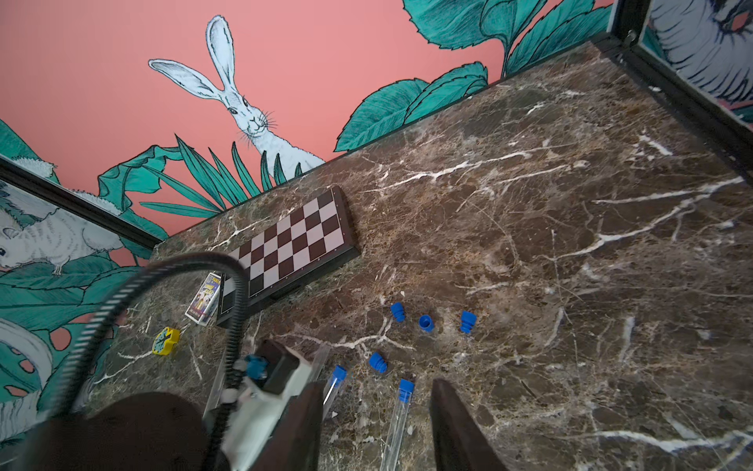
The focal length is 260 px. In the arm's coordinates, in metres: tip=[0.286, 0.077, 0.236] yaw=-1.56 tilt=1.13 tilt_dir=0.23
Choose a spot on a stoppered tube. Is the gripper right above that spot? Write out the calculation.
Stoppered tube: at (397, 424)
Spot straight below the gripper: (472, 426)
Offset right in the picture ≈ -0.080 m
Offset up in the picture ≈ 0.002 m
Picture right, in the arm's axes = (cos(yaw), sin(yaw)) = (cos(-1.56), sin(-1.56)) = (0.011, -1.000)
Picture up, in the arm's axes = (-sin(yaw), cos(yaw)) = (1.000, 0.011)
Move = offset right · picture right + offset up · picture up = -0.080 · (0.011, -1.000) + 0.002 · (1.000, 0.011) = (0.001, 0.080) m
Goal = tip + move = (0.286, 0.077) + (0.001, 0.080) = (0.287, 0.157) m
Distance to move = √(0.001² + 0.080²) = 0.080 m
Lined up (within 0.02 m)? 0.080 ≥ 0.02, so no
